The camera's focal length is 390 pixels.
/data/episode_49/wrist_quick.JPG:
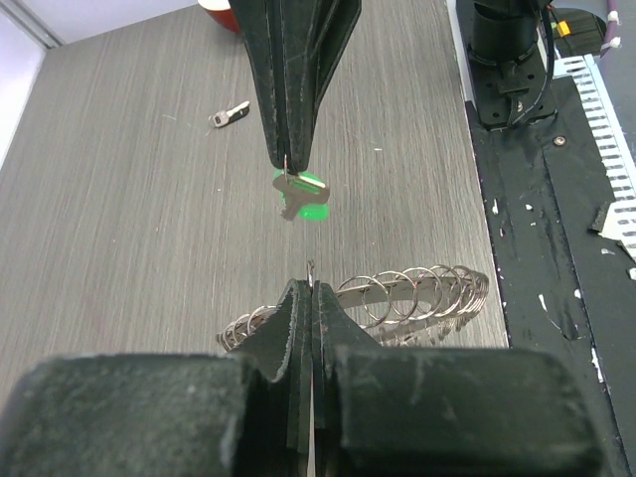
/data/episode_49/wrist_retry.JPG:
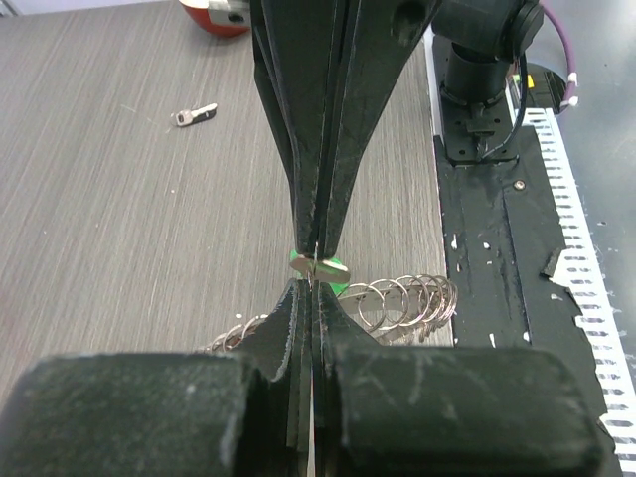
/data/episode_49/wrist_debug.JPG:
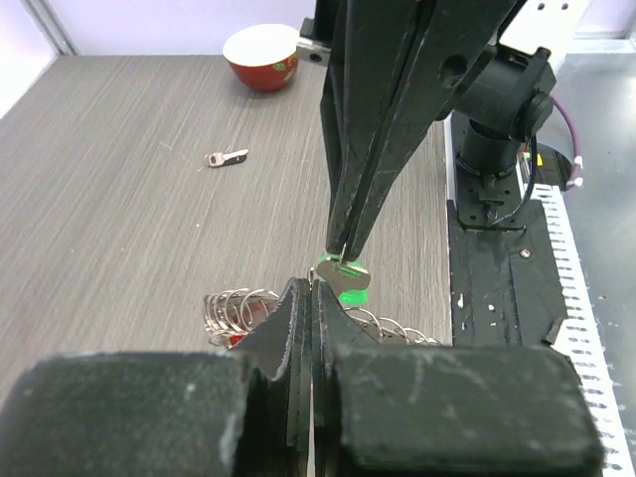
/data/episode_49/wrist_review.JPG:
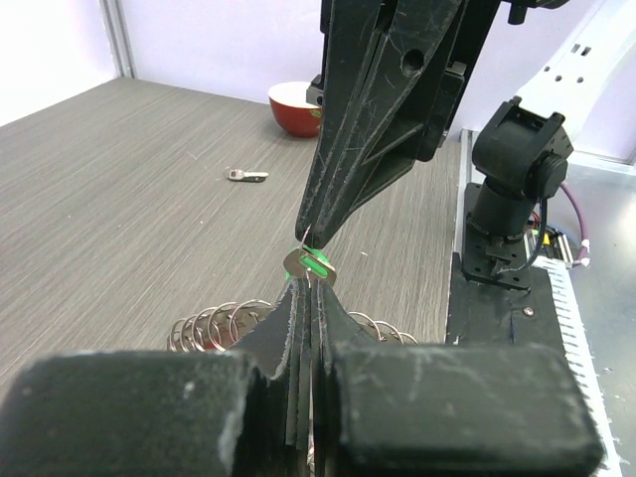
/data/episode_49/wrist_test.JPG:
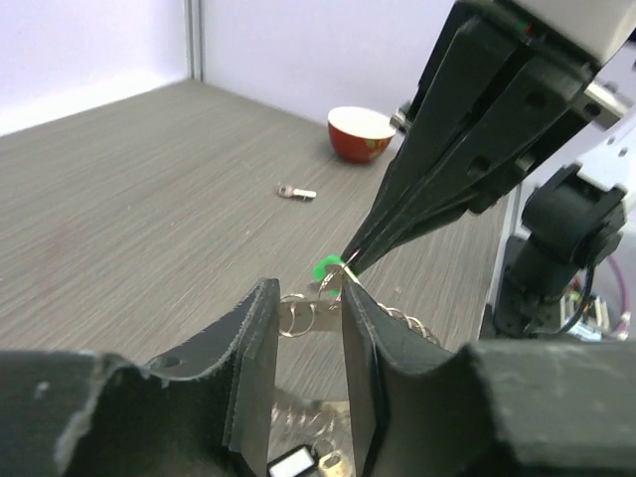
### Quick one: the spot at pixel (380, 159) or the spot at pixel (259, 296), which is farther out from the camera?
the spot at pixel (380, 159)

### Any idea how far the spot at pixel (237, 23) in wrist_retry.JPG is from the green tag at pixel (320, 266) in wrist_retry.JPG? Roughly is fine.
roughly 95 mm

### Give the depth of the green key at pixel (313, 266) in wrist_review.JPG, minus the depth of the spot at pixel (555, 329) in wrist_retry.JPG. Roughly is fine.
-148 mm

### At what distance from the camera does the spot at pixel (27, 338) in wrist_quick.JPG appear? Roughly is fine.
roughly 469 mm

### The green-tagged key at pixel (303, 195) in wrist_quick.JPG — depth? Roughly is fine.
roughly 159 mm

